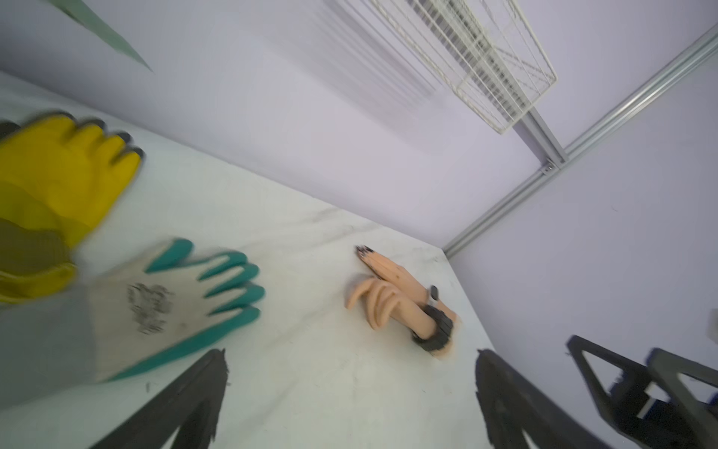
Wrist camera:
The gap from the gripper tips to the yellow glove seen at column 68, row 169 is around 355 mm.
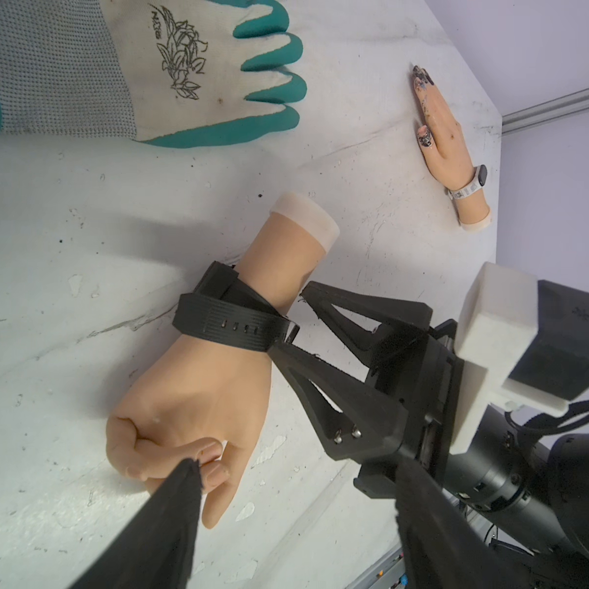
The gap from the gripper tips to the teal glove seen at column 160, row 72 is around 230 mm.
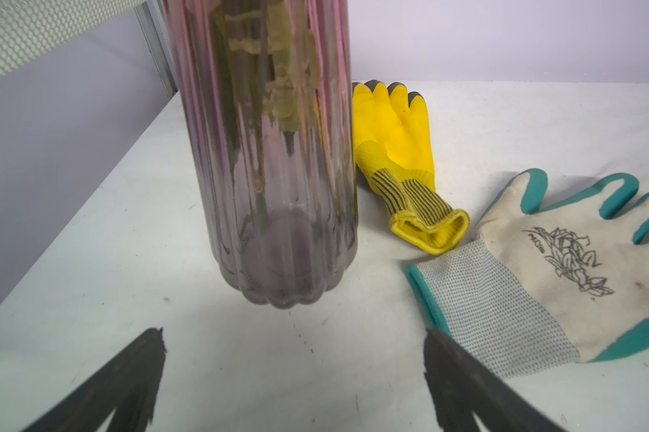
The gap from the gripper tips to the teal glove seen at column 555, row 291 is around 172 mm.
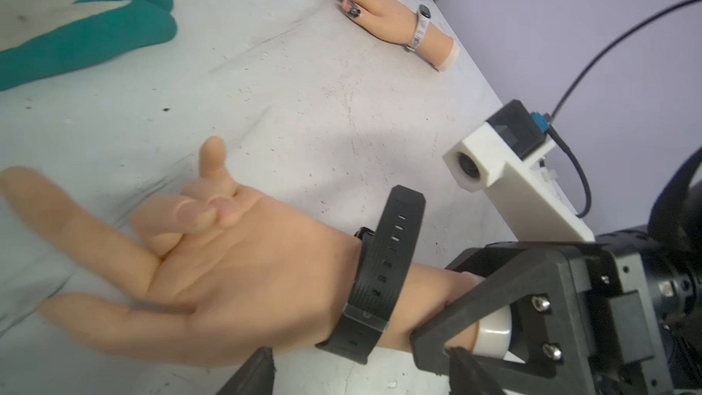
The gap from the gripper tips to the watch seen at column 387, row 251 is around 45 mm.
